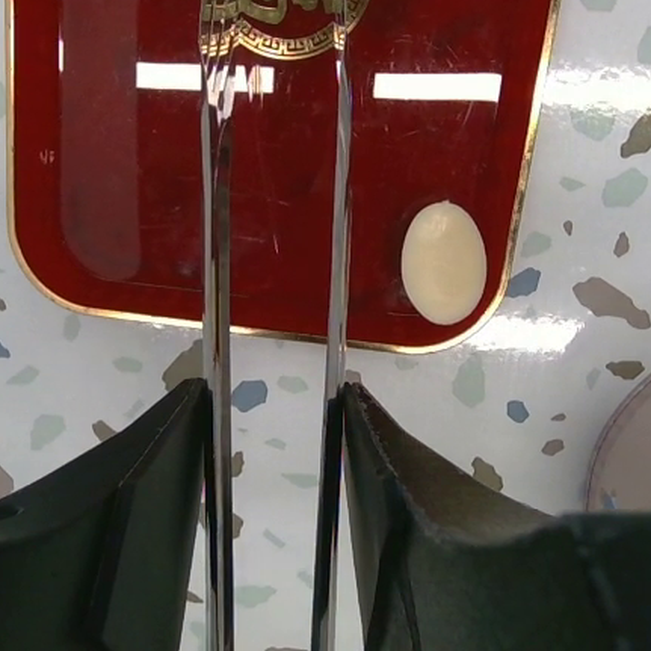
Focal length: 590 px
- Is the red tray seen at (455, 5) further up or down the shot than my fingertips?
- Up.
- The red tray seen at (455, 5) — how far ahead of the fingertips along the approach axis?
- 0.115 metres.
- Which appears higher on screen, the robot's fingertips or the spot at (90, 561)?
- The robot's fingertips.
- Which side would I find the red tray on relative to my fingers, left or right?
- Right.
